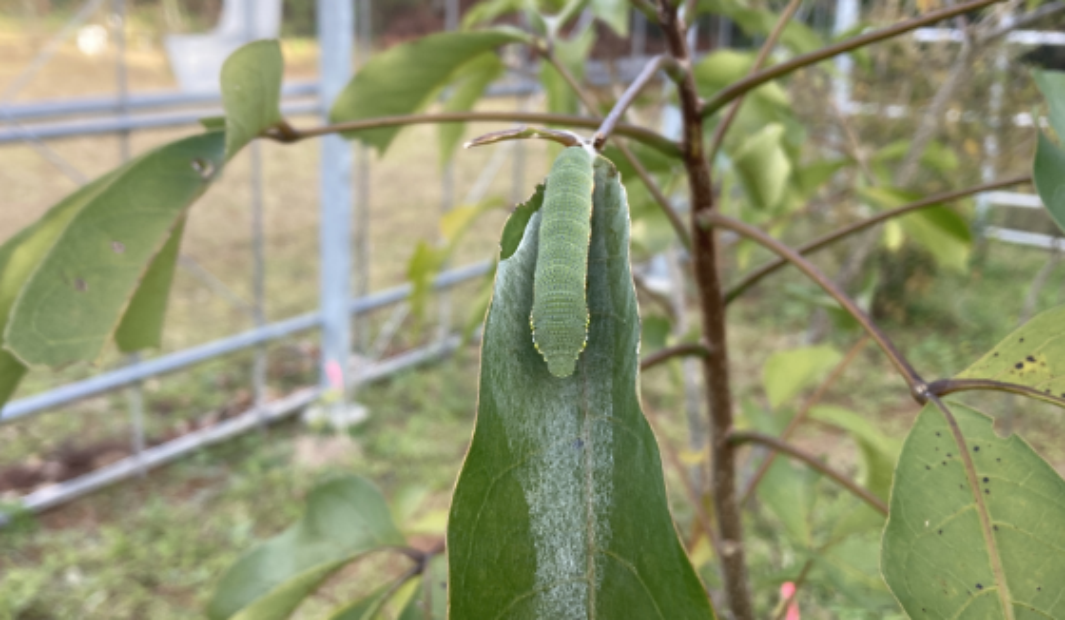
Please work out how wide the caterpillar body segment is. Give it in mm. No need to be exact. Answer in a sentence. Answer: My estimate is 8 millimetres.
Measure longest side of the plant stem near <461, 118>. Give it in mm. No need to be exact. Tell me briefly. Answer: Roughly 87 millimetres at its longest.
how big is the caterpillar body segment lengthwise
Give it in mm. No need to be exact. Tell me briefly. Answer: About 36 millimetres.
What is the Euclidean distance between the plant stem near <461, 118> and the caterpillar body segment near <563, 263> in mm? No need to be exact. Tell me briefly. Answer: Roughly 71 millimetres.
